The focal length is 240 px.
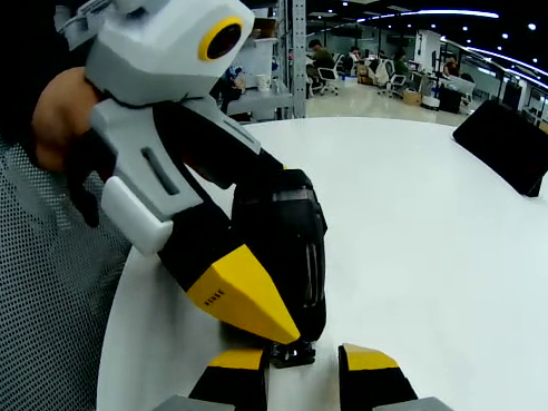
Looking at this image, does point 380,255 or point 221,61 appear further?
point 380,255

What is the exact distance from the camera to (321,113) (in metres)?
3.136

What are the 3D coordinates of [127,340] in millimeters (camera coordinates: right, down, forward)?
(-114, 95, 131)

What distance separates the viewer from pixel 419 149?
0.336 metres

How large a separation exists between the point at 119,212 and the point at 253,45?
1.172 m

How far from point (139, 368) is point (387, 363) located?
0.505 ft

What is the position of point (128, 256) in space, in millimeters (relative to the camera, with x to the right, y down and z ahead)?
(-147, 46, 201)

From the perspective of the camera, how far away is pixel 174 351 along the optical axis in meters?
0.125

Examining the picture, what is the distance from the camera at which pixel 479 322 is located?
0.108m

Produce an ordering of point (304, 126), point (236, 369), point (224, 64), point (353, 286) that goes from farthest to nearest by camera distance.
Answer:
point (304, 126) > point (353, 286) > point (224, 64) > point (236, 369)

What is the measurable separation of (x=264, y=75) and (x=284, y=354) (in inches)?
44.98

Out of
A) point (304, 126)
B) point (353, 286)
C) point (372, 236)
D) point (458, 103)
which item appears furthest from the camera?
point (458, 103)

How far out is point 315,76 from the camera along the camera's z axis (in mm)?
3878

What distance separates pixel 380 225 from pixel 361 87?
549.1cm

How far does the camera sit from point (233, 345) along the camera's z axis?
128mm

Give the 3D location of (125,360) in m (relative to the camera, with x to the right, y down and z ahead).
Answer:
(-0.112, 0.105, 0.118)

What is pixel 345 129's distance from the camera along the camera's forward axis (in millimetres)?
407

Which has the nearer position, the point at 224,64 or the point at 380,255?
the point at 224,64

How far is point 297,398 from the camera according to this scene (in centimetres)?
9.8

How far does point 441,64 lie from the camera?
382.9 cm

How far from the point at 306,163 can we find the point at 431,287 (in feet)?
0.705

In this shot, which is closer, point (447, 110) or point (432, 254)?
point (432, 254)

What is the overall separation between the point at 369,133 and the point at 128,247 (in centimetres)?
41.3
